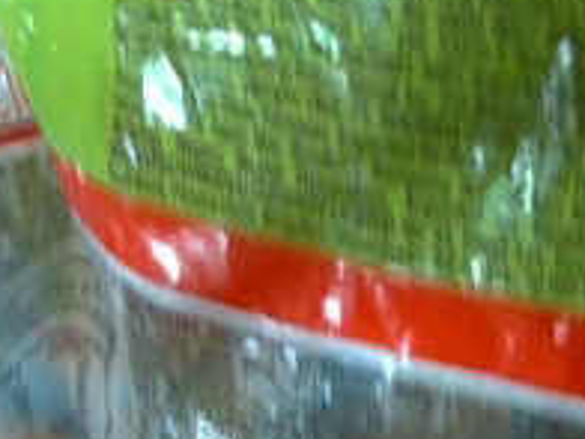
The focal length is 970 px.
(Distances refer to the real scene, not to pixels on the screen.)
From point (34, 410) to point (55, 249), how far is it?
0.027 metres

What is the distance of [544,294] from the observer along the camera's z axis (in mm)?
85

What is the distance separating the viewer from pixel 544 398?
0.289 ft

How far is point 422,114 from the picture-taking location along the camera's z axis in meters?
0.084

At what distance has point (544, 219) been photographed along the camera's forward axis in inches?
3.29

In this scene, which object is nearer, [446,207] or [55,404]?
[446,207]

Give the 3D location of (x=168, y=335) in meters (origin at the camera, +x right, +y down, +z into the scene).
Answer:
(-0.013, 0.012, 0.104)

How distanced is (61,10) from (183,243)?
0.025 meters

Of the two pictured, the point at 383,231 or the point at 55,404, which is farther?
the point at 55,404

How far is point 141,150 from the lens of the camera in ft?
0.315

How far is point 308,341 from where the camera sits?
9.6cm

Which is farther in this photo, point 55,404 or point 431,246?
point 55,404

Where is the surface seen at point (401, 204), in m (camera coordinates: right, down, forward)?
(0.010, -0.001, 0.087)

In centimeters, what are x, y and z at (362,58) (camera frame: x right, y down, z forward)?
(0.6, -1.4, 8.4)

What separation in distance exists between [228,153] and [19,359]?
6.5 centimetres

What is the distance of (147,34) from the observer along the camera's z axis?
92mm

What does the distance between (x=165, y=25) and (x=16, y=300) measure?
6.0 cm

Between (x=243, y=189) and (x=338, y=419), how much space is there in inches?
0.99

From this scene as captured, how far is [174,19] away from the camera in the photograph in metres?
0.090

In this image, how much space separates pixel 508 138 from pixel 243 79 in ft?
0.081

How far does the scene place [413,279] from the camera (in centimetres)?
8.9
